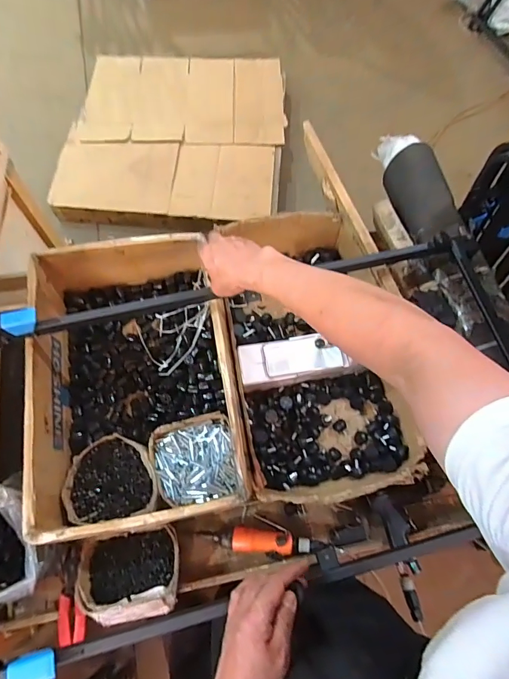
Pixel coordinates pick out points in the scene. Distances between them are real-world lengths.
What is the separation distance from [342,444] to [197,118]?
1.795 m

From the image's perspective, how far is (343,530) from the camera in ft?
2.623

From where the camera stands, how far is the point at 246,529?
30.42 inches

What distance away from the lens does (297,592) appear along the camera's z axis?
493 mm

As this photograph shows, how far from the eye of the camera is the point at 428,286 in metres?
0.812

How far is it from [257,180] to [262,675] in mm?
1788

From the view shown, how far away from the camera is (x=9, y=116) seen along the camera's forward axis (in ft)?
6.709

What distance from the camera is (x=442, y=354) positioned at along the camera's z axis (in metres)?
0.357

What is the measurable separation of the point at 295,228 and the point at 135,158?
1276 millimetres

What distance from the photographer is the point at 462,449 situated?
11.65 inches

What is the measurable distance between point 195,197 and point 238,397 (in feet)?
4.334

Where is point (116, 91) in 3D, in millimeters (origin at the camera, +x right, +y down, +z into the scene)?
(-699, -1255, 2006)

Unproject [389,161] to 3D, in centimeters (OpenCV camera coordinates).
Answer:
(33.0, -43.7, 97.3)

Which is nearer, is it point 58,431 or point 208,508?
point 208,508

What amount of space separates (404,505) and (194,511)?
43.3 centimetres

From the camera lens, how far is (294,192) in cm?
194.7

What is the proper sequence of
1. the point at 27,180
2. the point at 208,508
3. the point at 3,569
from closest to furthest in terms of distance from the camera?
the point at 208,508 → the point at 3,569 → the point at 27,180

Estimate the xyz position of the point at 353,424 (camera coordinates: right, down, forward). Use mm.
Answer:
(209, 179, 839)

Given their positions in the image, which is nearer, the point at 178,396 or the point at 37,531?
the point at 37,531

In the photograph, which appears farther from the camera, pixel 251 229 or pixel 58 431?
pixel 251 229

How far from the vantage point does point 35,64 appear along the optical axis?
7.129ft

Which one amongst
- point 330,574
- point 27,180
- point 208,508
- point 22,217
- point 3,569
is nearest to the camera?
point 330,574

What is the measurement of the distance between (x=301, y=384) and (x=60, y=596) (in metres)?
0.606
